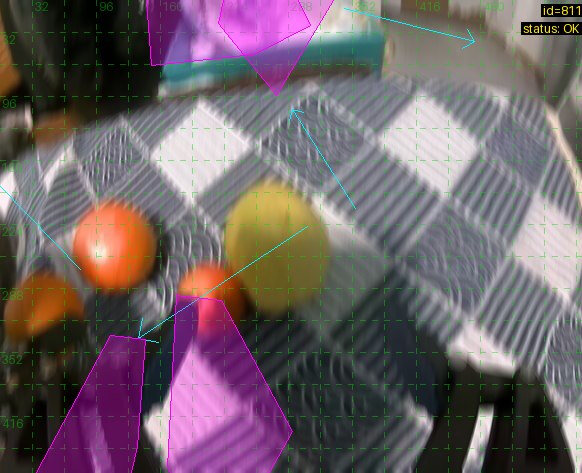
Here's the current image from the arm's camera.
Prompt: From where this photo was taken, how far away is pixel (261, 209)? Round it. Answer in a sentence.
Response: From the look of it, pixel (261, 209) is 6 in from the camera.

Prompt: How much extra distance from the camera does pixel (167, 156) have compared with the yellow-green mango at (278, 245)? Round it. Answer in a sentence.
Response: Behind the yellow-green mango at (278, 245), at a greater camera distance, sits pixel (167, 156), by 4 in.

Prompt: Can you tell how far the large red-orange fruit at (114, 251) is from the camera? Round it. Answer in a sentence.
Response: The range from the camera to the large red-orange fruit at (114, 251) is 6 in.

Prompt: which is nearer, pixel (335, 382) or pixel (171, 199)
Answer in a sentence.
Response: Of pixel (335, 382) and pixel (171, 199), the lower depth value goes to pixel (335, 382).

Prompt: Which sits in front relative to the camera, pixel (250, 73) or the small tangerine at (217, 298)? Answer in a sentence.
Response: Between pixel (250, 73) and the small tangerine at (217, 298), the one closer to the camera is the small tangerine at (217, 298).

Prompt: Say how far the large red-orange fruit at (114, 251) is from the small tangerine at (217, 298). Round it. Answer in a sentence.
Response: The distance of the large red-orange fruit at (114, 251) from the small tangerine at (217, 298) is about 3 in.

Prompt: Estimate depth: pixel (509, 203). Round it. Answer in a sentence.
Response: In camera coordinates, pixel (509, 203) has a depth of 7 in.

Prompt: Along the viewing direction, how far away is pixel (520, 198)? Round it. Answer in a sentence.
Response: Seen from the camera, pixel (520, 198) lies at a depth of 7 in.

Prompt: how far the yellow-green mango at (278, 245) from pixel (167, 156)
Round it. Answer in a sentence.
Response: The 3D distance between the yellow-green mango at (278, 245) and pixel (167, 156) comes to 6 in.

